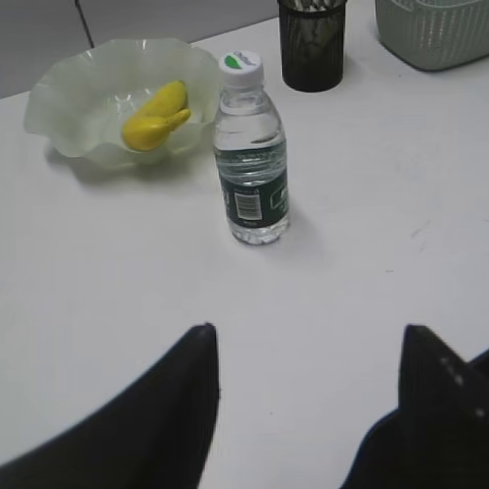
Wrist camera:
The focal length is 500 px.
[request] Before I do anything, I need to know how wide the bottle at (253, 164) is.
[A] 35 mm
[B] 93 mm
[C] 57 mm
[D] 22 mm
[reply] C
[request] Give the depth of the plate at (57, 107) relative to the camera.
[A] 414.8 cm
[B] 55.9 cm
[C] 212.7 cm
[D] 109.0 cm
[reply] B
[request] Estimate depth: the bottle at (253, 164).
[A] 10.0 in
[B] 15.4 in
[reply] B
